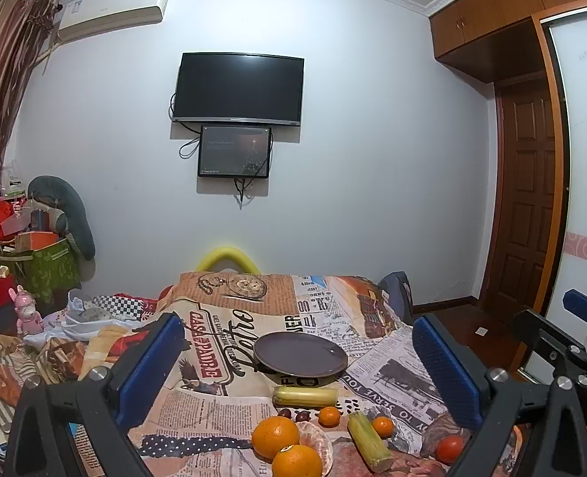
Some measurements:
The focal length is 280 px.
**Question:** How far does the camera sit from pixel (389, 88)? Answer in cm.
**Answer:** 156 centimeters.

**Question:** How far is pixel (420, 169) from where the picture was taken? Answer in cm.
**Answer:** 172 centimeters.

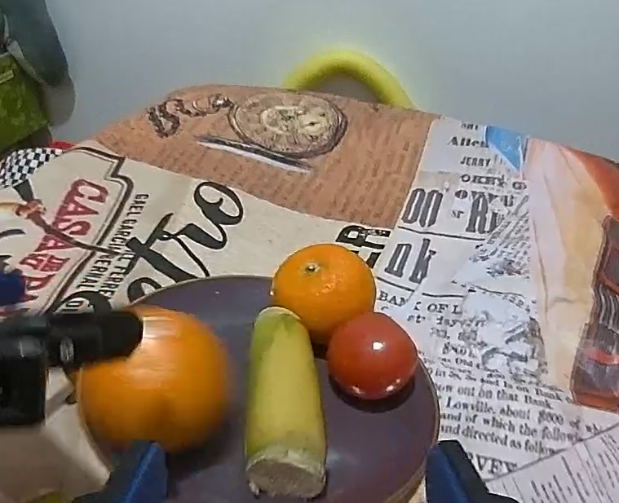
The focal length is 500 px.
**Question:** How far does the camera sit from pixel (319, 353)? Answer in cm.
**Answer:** 30 centimeters.

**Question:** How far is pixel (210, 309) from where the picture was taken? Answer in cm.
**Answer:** 32 centimeters.

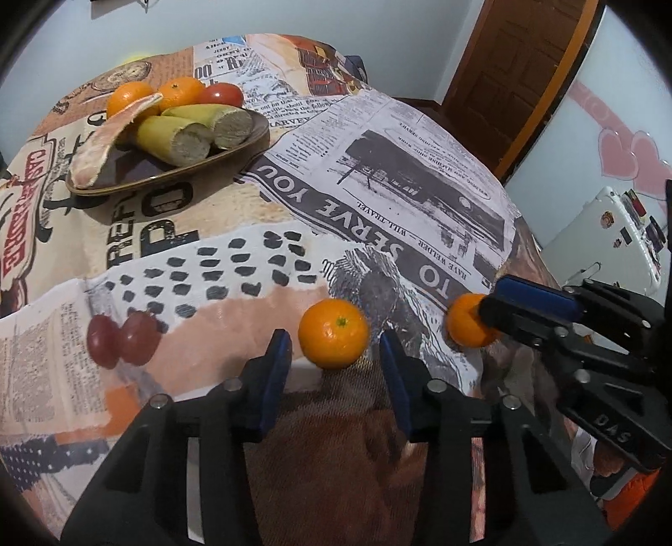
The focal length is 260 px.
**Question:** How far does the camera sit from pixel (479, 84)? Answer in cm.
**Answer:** 128 centimeters.

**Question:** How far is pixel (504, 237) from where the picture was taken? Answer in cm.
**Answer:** 21 centimeters.

